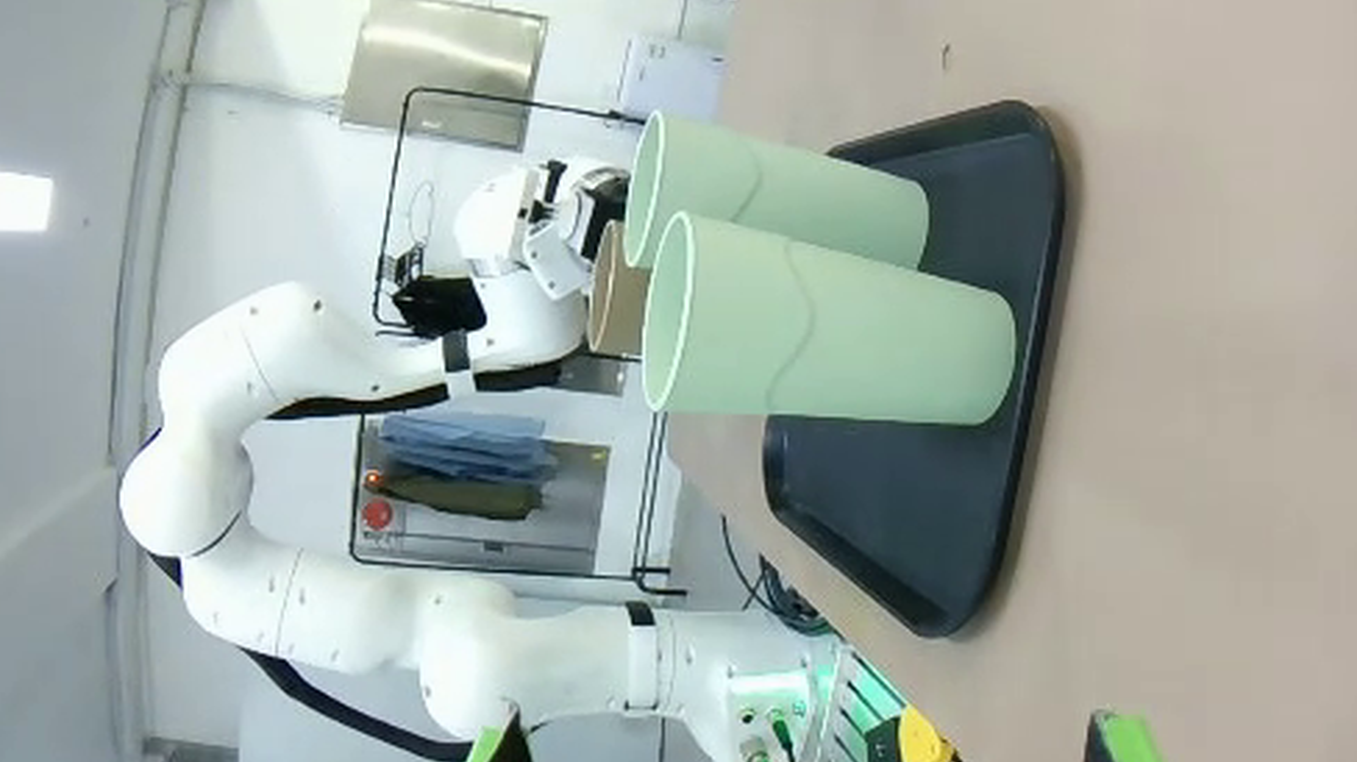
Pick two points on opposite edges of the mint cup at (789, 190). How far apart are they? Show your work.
True span ≈ 16.4 cm
Edge pixels: (629, 190), (921, 190)
Apparent span = 921 − 629 = 292 px
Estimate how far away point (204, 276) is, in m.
3.82
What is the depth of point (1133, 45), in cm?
38.5
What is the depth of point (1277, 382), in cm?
30.3
